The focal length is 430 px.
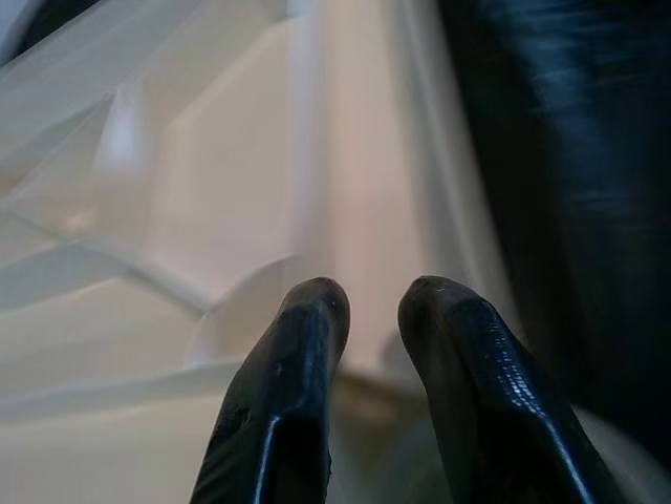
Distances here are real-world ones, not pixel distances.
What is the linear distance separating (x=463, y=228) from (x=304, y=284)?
2.13 inches

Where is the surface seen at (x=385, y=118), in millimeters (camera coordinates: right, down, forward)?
(16, -47, 149)

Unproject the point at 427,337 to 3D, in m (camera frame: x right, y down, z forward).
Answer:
(0.017, 0.017, 0.085)

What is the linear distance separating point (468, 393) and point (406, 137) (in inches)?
3.89

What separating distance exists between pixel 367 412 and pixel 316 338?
41 mm

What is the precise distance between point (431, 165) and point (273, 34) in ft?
0.39

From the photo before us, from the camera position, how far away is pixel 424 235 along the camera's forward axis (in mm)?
124

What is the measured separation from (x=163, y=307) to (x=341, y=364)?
7.7cm

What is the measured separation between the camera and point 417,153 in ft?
0.45

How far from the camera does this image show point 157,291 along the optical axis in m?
0.16

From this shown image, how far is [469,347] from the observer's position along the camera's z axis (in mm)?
66

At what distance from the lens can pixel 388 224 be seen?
0.13m

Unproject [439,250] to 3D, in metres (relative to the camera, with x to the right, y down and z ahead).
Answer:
(0.028, 0.000, 0.120)

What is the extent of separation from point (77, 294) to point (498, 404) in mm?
184

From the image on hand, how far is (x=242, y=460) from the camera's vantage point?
5.5 cm

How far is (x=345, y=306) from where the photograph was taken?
0.316 ft

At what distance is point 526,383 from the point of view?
0.06 m

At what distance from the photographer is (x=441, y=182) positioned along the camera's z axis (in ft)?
0.43
